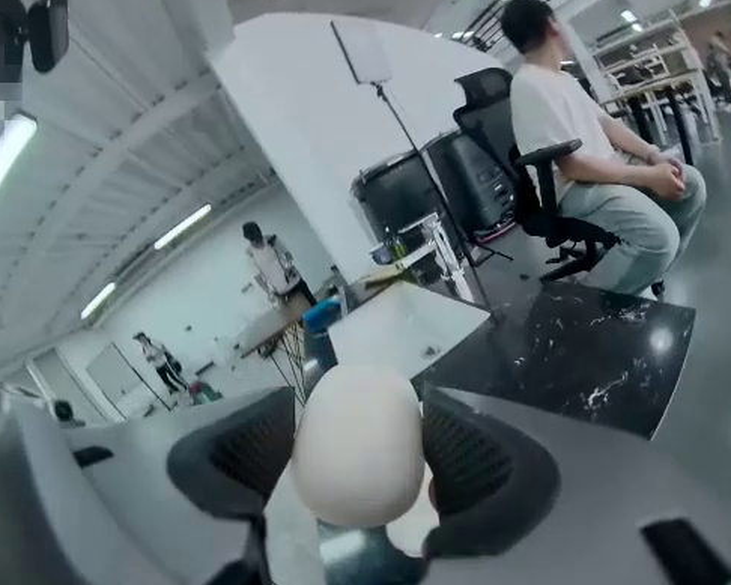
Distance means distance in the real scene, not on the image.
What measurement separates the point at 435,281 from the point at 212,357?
4807 millimetres

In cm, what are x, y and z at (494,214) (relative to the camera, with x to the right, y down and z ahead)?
(115.2, -68.7, 180.9)

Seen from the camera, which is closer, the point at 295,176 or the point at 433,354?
the point at 433,354

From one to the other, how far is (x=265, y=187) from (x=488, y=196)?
12.263 ft

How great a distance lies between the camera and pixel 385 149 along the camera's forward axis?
1799 mm

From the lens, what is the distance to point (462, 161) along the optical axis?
5.441 ft

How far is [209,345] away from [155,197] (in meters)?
2.850

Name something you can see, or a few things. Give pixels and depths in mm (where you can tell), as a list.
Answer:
- person (584,154)
- soap (355,442): 72 mm

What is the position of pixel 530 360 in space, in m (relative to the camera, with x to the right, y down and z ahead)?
(0.219, 0.092, 0.261)

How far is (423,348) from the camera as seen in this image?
0.421 m

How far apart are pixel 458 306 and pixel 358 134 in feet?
6.184

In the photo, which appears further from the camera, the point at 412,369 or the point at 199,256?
the point at 199,256

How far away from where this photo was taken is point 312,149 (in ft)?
3.948

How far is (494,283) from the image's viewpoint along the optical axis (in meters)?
0.457

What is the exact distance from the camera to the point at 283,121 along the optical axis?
3.669ft

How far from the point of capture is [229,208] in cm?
359.3

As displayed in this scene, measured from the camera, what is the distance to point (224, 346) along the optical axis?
3991 millimetres

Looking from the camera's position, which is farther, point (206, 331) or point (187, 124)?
point (206, 331)
